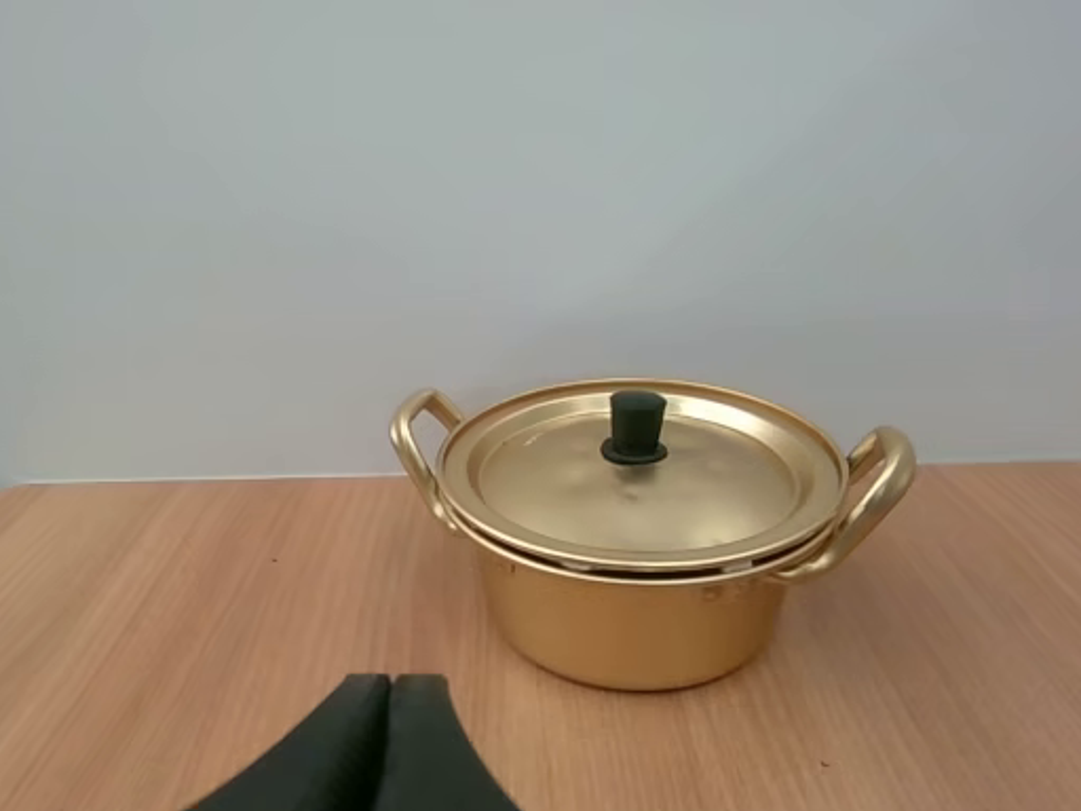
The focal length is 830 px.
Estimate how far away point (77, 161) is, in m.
0.43
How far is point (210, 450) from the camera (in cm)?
50.8
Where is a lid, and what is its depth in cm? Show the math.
Pixel: (588, 474)
Edges: (442, 476), (845, 476)
Size in pixels = 845 - 442 = 403 px
Physical size ≈ 15.7 cm
Depth = focal length · physical size / size in pixels = 830 · 15.7 / 403 = 32.3 cm
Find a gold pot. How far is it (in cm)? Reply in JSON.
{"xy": [645, 516], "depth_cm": 30.4}
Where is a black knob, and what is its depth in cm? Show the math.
Pixel: (634, 410)
Edges: (634, 391), (634, 463)
Size in pixels = 463 - 391 = 72 px
Physical size ≈ 2.9 cm
Depth = focal length · physical size / size in pixels = 830 · 2.9 / 72 = 33.4 cm
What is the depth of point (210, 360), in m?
0.48
